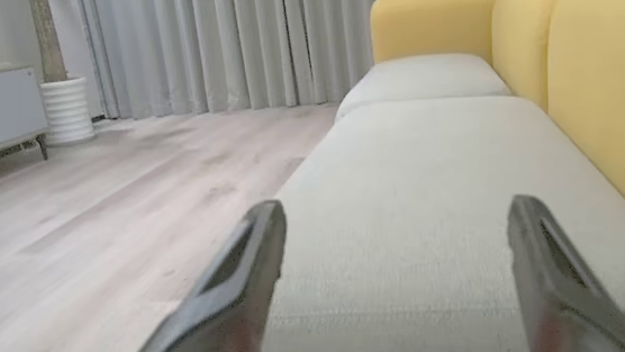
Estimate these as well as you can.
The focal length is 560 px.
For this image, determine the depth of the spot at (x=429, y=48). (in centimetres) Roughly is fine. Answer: Somewhere near 267 cm.
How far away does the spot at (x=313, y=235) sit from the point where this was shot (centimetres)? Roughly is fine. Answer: Depth: 69 cm.
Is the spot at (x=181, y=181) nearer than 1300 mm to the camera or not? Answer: No.
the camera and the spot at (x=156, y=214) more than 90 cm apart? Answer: Yes.
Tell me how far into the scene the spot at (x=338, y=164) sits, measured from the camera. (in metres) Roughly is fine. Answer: The spot at (x=338, y=164) sits about 0.96 m away.
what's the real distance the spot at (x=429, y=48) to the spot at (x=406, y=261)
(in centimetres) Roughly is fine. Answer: About 224 cm apart.
